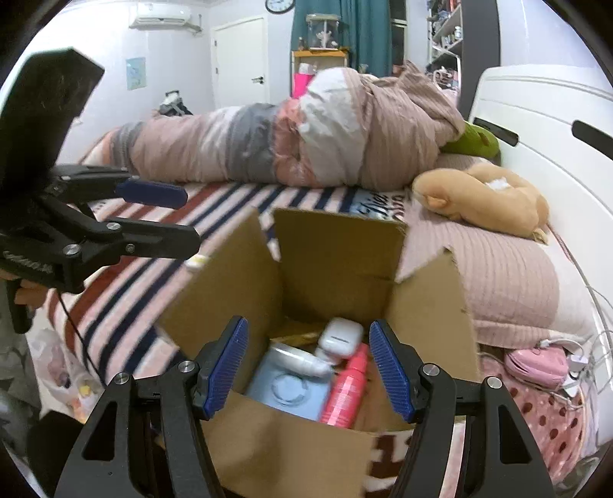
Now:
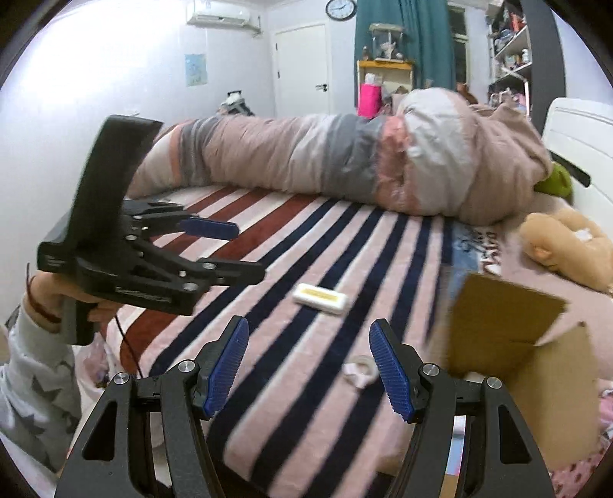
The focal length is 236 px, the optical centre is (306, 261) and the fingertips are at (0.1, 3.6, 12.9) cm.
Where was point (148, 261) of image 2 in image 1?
[51, 225]
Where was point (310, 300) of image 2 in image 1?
[199, 267]
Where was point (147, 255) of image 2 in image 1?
[54, 217]
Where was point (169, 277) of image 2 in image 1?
[58, 239]
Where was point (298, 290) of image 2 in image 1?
[191, 260]
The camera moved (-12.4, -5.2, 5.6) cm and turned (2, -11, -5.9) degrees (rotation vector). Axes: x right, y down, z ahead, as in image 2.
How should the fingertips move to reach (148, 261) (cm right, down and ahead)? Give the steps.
In image 1: (51, 225)
Lens distortion: too large to triangulate
Depth by eye ≈ 13.1 cm
Right of the camera ≈ -10.5 cm
Down from the camera ≈ 0.0 cm
Offset = (right, down, depth) - fingertips = (-10.5, 0.0, 13.1) - (0.1, 3.6, 12.9) = (-10.6, -3.6, 0.2) cm
Between the fingers? no
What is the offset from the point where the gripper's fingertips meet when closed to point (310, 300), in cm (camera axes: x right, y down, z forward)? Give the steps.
In image 1: (199, 267)
Lens distortion: too large to triangulate
Depth by eye ≈ 37.0 cm
Right of the camera = (x - centre x) * depth / focal length = (310 - 306) * 37.0 / 236 = 0.6 cm
Down from the camera = (y - centre y) * depth / focal length = (300 - 261) * 37.0 / 236 = 6.1 cm
Offset = (right, down, depth) - fingertips = (0.6, 6.1, 37.0) - (0.1, 3.6, 12.9) = (0.5, 2.5, 24.1) cm
Between the fingers? no
